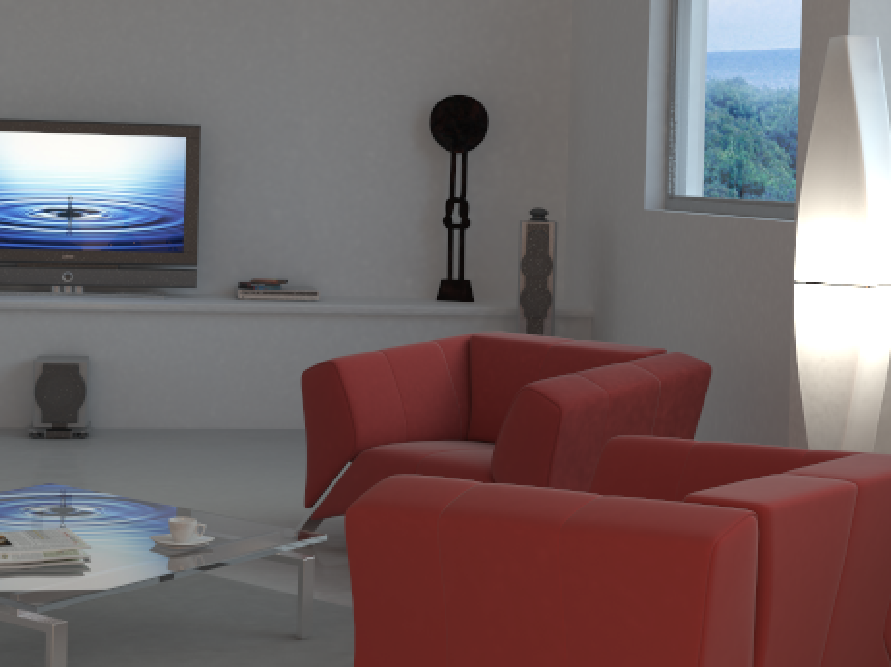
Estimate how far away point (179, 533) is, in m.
4.732
